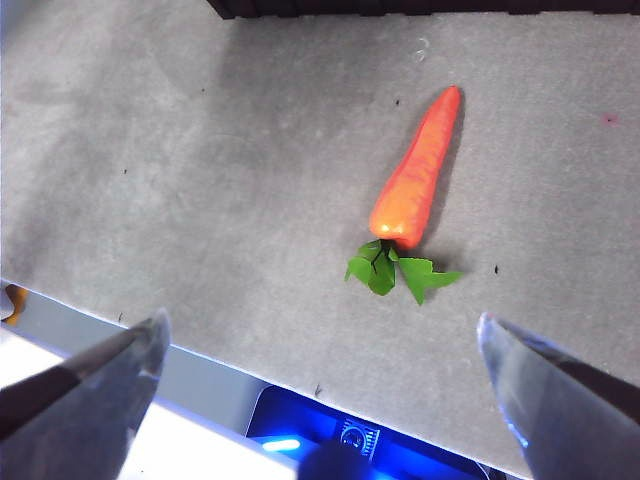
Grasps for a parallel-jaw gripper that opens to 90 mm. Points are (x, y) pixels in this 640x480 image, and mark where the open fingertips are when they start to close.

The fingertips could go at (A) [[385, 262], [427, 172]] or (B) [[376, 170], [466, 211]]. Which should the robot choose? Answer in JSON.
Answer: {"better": "B", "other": "too_narrow"}

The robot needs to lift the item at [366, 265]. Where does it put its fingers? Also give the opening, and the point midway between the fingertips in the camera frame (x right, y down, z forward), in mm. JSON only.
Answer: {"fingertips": [[385, 178], [452, 203]], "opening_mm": 57, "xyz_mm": [70, -38, 351]}

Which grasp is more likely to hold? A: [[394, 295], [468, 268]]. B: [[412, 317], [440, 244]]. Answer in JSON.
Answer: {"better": "B", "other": "slips"}

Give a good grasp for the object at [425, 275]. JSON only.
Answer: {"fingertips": [[414, 306], [433, 252]]}

